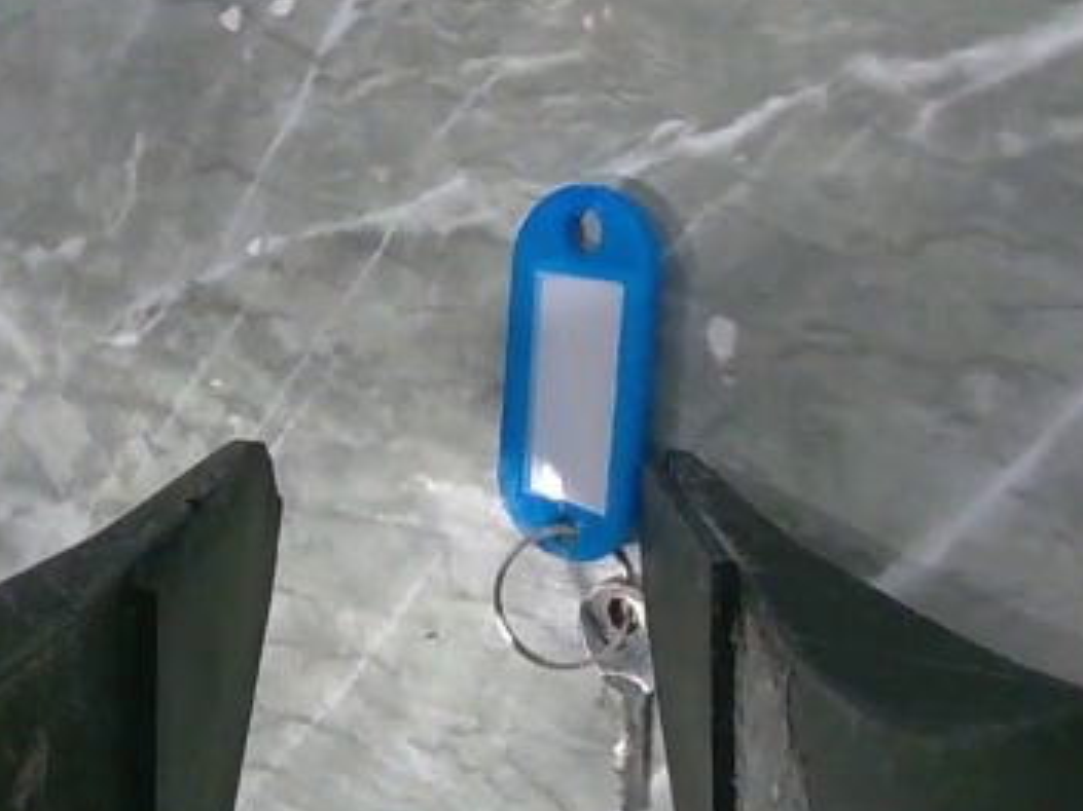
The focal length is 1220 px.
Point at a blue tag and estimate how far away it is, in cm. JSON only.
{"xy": [587, 245], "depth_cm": 15.3}
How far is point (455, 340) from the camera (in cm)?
17.0
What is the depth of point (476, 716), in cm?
17.5
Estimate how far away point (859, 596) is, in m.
0.093
